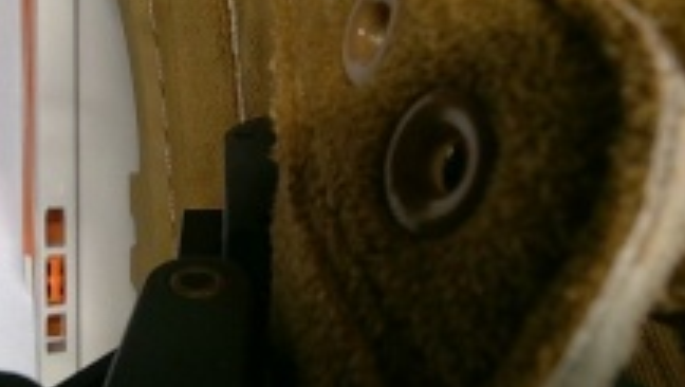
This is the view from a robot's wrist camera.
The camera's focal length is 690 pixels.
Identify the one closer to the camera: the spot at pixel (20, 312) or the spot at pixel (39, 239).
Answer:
the spot at pixel (39, 239)
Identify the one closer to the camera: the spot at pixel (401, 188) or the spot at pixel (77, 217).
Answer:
the spot at pixel (401, 188)
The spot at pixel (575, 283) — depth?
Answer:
around 54 millimeters
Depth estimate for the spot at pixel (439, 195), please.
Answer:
around 65 millimeters
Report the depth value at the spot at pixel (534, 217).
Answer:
around 58 millimeters
